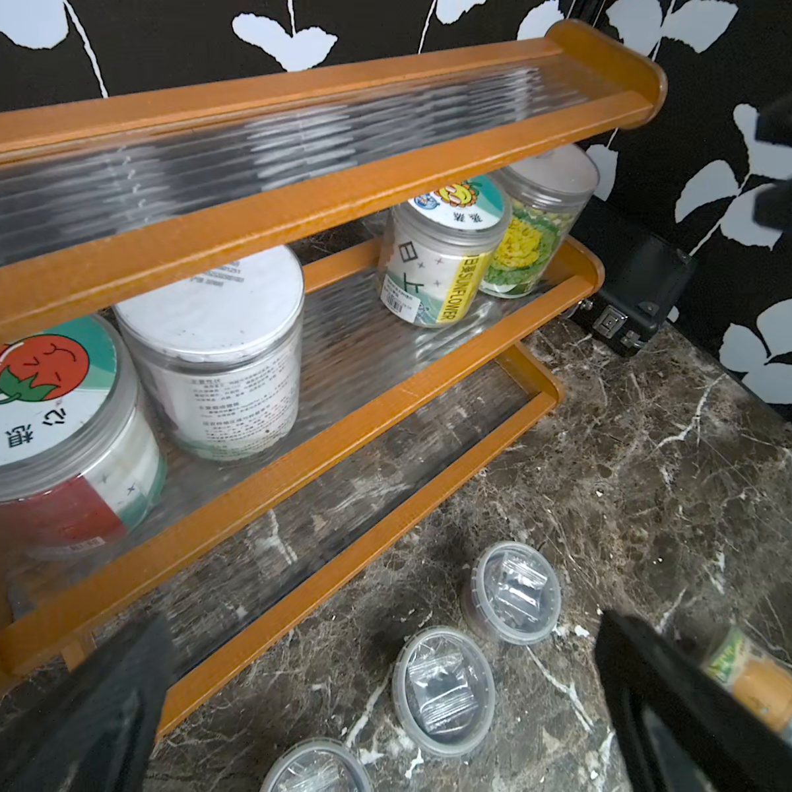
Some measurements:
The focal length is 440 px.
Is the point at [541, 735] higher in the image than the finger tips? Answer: no
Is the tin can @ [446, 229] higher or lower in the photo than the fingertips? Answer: higher
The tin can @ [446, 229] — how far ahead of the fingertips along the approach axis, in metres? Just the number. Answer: 0.232
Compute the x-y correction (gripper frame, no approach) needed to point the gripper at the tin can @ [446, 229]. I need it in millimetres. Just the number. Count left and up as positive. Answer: [-39, 43]
